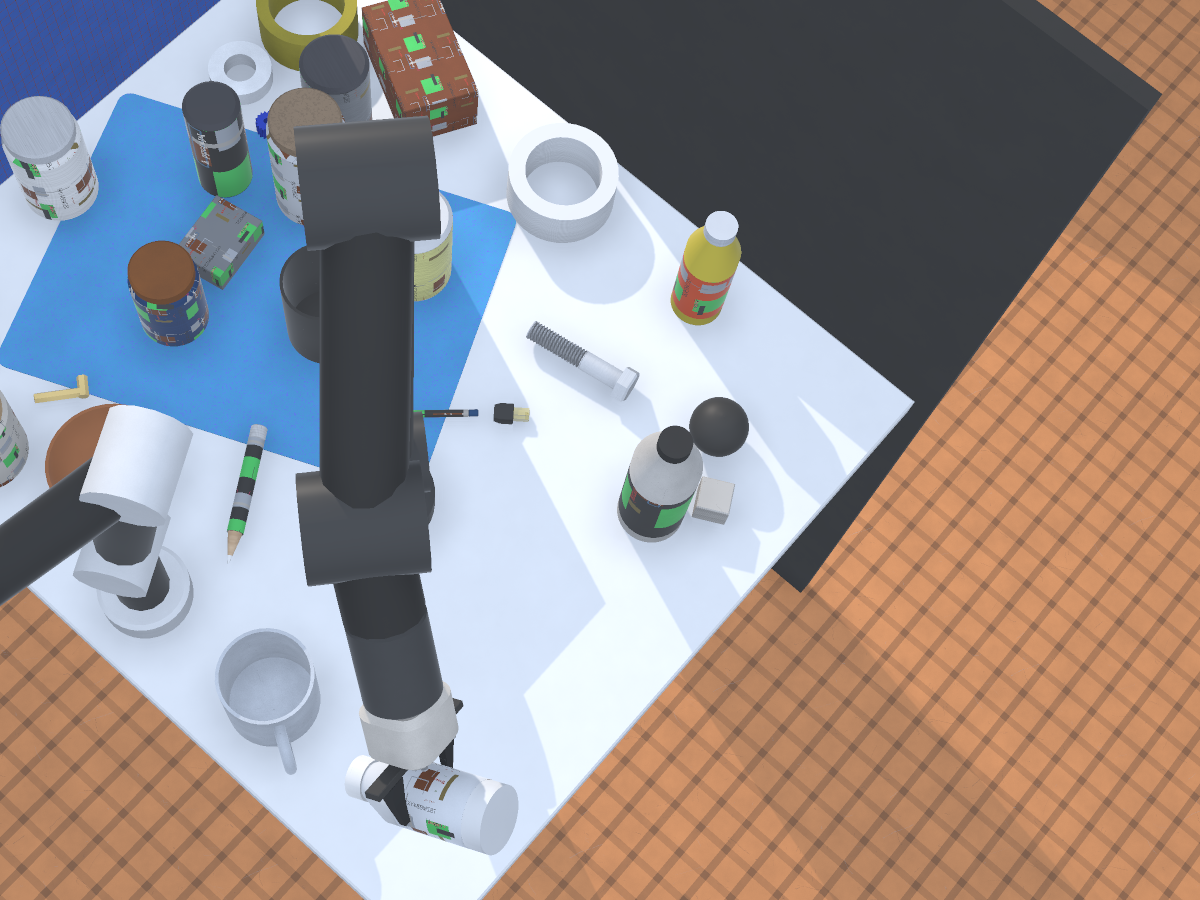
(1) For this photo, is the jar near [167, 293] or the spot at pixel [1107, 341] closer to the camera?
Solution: jar near [167, 293]
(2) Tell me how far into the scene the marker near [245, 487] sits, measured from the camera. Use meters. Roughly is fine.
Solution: 1.6
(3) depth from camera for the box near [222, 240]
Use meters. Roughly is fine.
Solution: 1.7
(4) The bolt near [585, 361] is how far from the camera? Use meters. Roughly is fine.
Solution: 1.7
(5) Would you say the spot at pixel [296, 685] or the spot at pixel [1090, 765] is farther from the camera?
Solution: spot at pixel [1090, 765]
